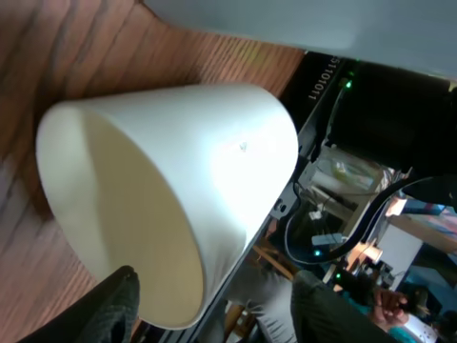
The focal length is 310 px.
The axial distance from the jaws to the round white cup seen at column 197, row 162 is 0.5 in.
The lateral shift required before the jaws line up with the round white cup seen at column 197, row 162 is 0.2 in to the left.
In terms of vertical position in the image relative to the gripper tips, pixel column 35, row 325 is further down.
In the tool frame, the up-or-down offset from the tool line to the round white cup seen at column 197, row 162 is 1.4 in up.
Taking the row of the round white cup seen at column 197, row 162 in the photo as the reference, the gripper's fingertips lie below it.
